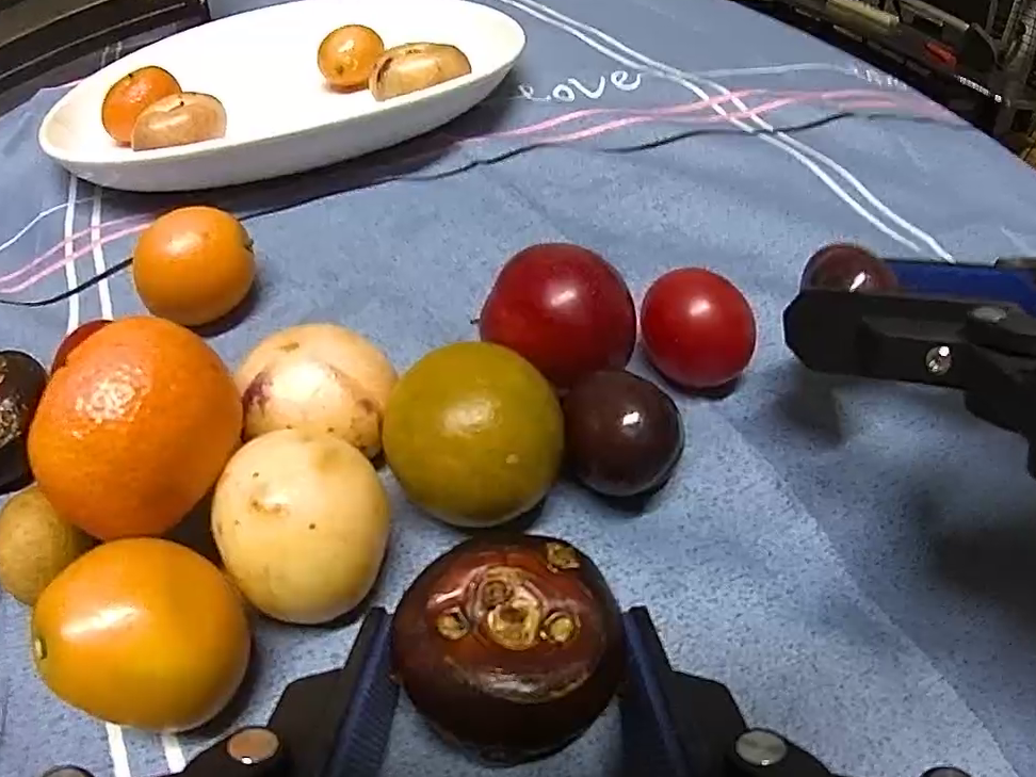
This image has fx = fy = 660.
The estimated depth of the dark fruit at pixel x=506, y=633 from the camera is 10.7 cm.
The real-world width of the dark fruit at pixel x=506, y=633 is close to 3.9 cm.
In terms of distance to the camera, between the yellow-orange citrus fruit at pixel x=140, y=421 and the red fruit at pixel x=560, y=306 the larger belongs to the red fruit.
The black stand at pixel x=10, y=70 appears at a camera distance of 33.7 cm.
